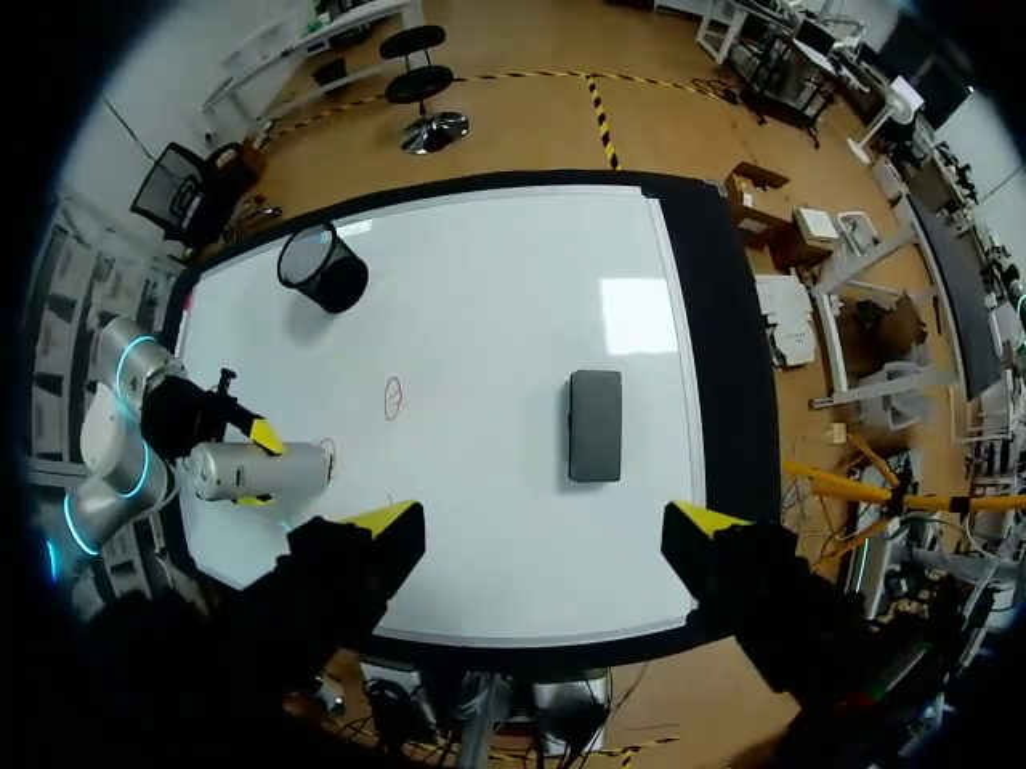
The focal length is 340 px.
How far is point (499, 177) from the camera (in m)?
0.414
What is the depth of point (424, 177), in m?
1.329
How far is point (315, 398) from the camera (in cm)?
36.4
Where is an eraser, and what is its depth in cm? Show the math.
Location: (595, 422)
Opposite edges: (593, 370), (593, 483)
Apparent size = 483 - 370 = 113 px
Real size ≈ 10.9 cm
Distance from the camera = focal length · real size / apparent size = 340 · 10.9 / 113 = 32.8 cm
